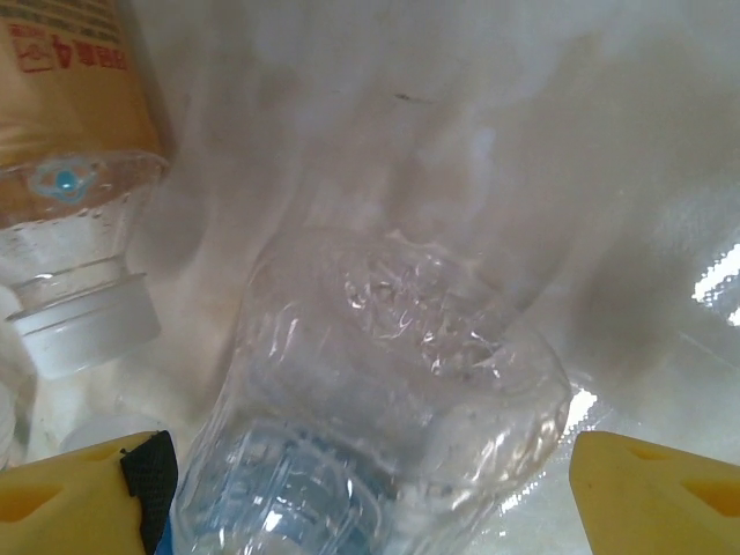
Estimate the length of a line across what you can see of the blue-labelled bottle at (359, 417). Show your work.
Actual size: about 9.6 cm
Edge pixels: (228, 373), (532, 475)
Apparent size = sqrt((532 - 228)^2 + (475 - 373)^2) = 321 px
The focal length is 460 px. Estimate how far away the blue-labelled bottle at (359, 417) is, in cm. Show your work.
Depth = focal length * actual size / apparent size = 460 * 9.6 / 321 = 13.8 cm
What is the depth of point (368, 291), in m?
0.124
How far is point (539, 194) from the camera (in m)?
0.103
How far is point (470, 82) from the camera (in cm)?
10.2
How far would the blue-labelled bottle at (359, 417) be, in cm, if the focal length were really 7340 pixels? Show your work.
Depth = focal length * actual size / apparent size = 7340 * 9.6 / 321 = 219.5 cm
